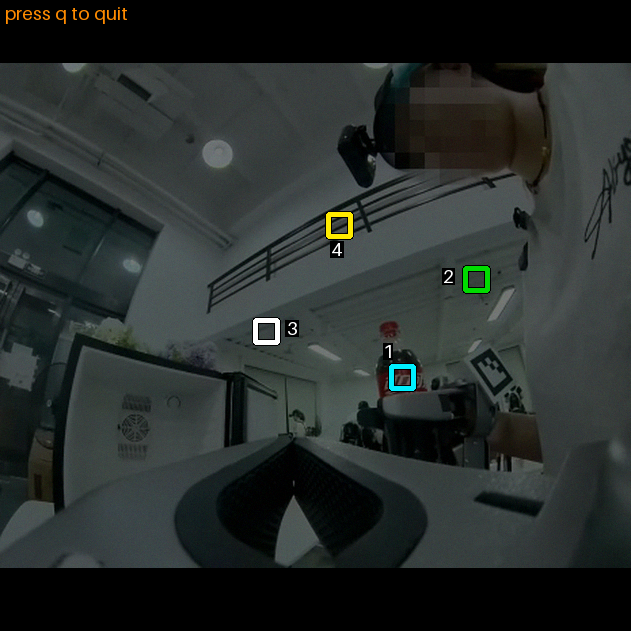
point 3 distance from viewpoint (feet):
11.4
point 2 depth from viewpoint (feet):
7.7
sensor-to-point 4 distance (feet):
8.7
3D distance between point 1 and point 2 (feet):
9.6
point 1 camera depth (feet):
0.8
